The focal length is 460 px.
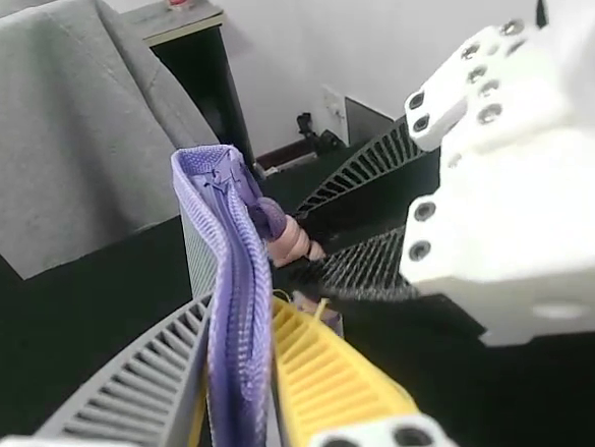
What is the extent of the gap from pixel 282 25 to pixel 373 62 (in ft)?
1.704

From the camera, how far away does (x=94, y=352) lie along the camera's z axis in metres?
0.433

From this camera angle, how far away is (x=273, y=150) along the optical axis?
1.901 m

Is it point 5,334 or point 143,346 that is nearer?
point 143,346

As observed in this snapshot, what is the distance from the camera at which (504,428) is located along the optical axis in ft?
1.012

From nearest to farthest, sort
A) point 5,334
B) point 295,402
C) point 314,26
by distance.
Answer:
point 295,402 < point 5,334 < point 314,26

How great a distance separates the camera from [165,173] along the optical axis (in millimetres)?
689

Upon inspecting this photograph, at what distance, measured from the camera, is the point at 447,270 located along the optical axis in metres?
0.102

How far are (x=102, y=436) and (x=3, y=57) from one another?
650mm

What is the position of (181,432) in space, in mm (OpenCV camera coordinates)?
(-22, 39, 88)

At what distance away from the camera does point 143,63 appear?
65.9cm

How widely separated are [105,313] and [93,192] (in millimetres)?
269

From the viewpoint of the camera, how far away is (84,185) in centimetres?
67.1

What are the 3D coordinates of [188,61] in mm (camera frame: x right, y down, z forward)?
(-380, -565, 1591)

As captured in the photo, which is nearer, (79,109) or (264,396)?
(264,396)

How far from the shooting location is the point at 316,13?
1498 mm

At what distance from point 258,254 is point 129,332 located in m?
0.367
